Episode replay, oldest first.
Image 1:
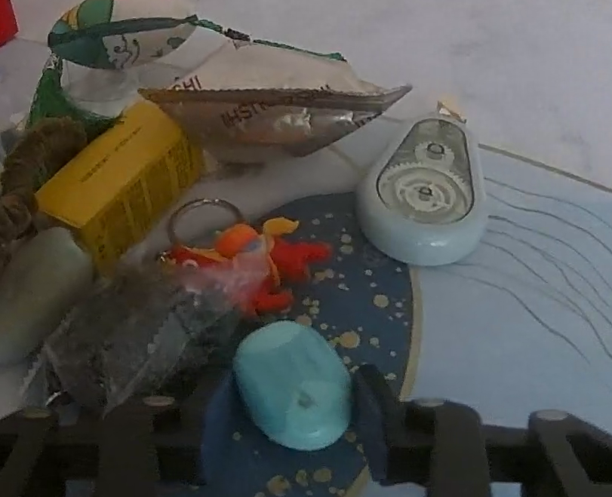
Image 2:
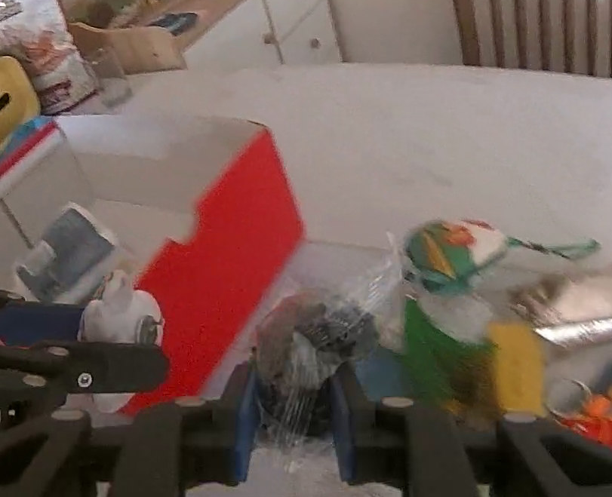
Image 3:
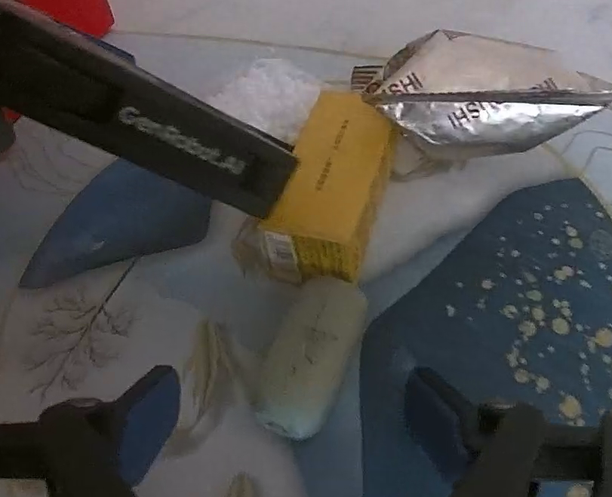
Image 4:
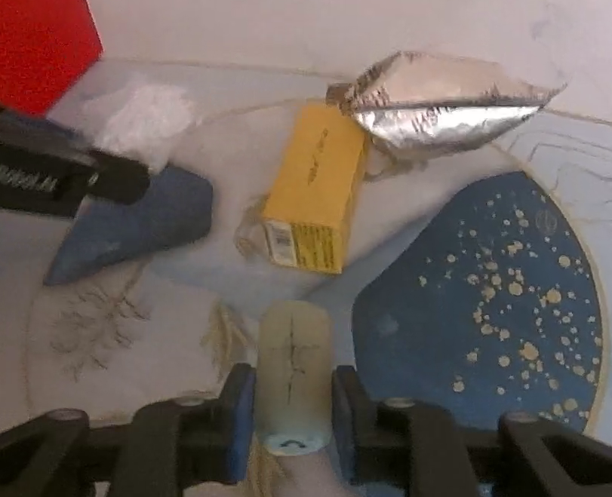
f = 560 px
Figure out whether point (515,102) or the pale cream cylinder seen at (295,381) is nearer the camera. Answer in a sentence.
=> In this photo, of the pale cream cylinder seen at (295,381) and point (515,102), the one closer to the camera is the pale cream cylinder seen at (295,381).
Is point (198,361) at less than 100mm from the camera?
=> no
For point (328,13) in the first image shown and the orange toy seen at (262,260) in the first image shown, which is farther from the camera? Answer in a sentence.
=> Looking at point (328,13) in the first image shown and the orange toy seen at (262,260) in the first image shown, the one further back is point (328,13) in the first image shown.
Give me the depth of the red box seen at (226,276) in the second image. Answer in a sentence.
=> Looking through the camera, the red box seen at (226,276) in the second image is about 386mm away.
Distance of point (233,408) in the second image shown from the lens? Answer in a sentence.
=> The z-distance from the camera to point (233,408) in the second image shown is 102mm.
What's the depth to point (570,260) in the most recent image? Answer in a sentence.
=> The distance between the lens and point (570,260) in the most recent image is 225mm.
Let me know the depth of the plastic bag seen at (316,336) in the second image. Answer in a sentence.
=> Measured from the camera, the plastic bag seen at (316,336) in the second image is 134mm away.
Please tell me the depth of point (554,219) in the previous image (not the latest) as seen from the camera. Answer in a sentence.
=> From the lens, point (554,219) in the previous image (not the latest) is about 201mm away.
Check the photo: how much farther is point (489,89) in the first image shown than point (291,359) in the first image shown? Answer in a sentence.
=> From the viewpoint, point (489,89) in the first image shown is farther than point (291,359) in the first image shown by approximately 153mm.
